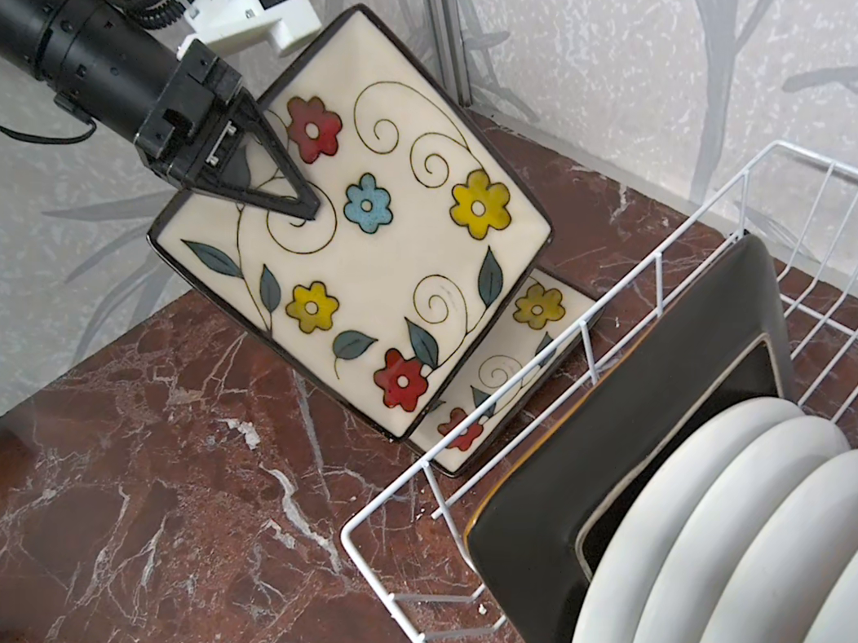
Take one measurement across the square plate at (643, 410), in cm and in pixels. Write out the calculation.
Real size ≈ 19.5 cm
Edge pixels: (508, 617), (773, 272)
Size in the image = √((773 - 508)² + (617 - 272)²) = 435 px
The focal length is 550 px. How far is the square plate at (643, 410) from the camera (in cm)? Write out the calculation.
Distance = focal length × real size / size in the image = 550 × 19.5 / 435 = 24.7 cm
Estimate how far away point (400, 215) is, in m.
0.413
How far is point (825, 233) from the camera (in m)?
0.531
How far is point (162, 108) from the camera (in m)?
0.300
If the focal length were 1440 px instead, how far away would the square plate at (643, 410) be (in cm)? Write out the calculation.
Distance = focal length × real size / size in the image = 1440 × 19.5 / 435 = 64.6 cm
